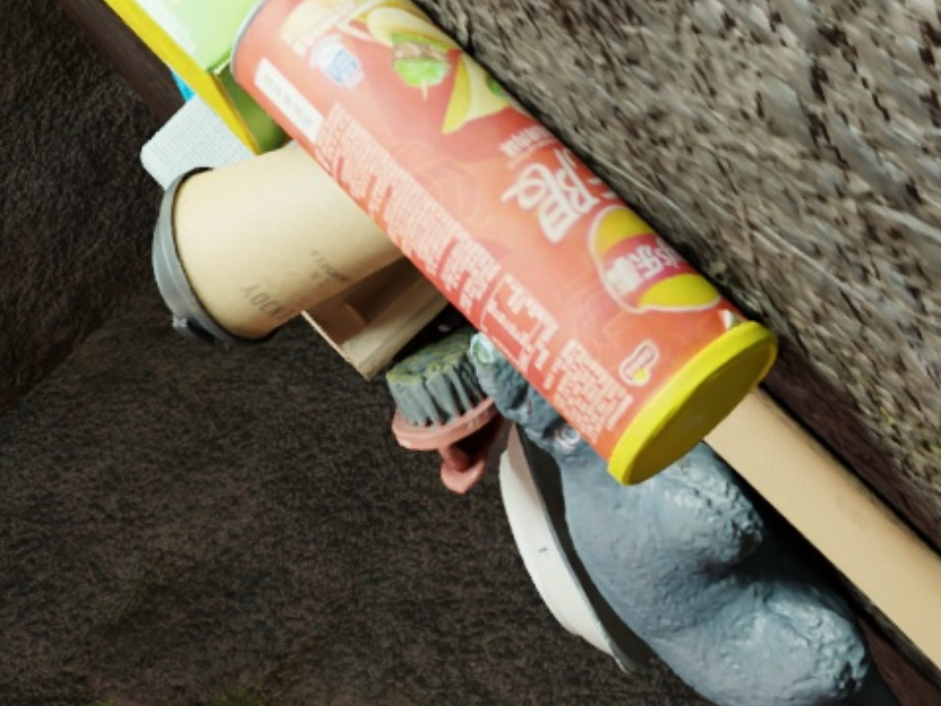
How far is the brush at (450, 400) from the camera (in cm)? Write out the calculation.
Edge pixels: (420, 345), (468, 491)
Actual size parallel to the image plane ≈ 8.0 cm
Size in pixels = √((468 - 420)² + (491 - 345)²) = 154 px
Focal length ≈ 1810 px
Distance from the camera = focal length × actual size / size in pixels = 1810 × 8.0 / 154 = 94.0 cm
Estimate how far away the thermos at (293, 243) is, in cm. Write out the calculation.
Edge pixels: (167, 303), (352, 200)
Actual size parallel to the image plane ≈ 10.2 cm
Size in pixels = √((352 - 167)² + (303 - 200)²) = 212 px
Distance from the camera = focal length × actual size / size in pixels = 1810 × 10.2 / 212 = 87.1 cm
